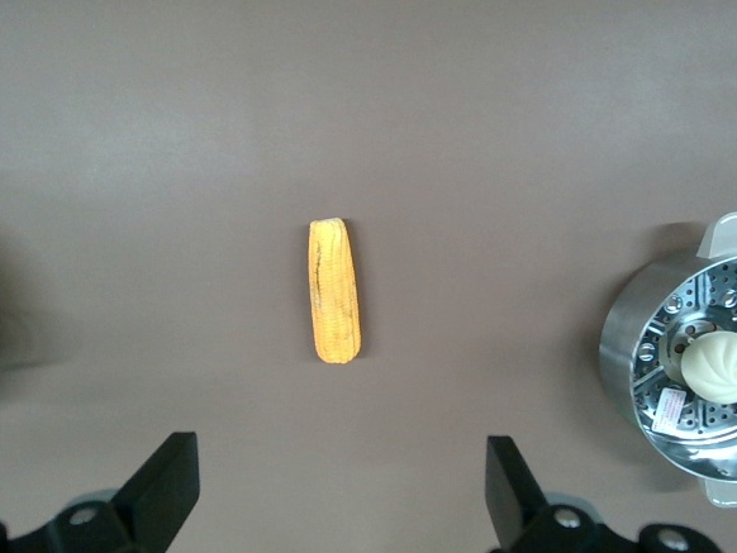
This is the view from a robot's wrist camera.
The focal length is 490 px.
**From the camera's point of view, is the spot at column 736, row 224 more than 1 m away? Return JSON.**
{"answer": false}

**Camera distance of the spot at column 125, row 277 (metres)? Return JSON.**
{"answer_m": 0.559}

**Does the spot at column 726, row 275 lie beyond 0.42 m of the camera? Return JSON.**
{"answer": true}

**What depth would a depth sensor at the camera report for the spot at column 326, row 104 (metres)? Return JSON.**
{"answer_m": 0.517}

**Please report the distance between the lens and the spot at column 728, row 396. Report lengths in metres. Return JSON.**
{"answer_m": 0.504}

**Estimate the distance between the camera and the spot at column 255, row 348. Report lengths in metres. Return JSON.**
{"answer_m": 0.568}

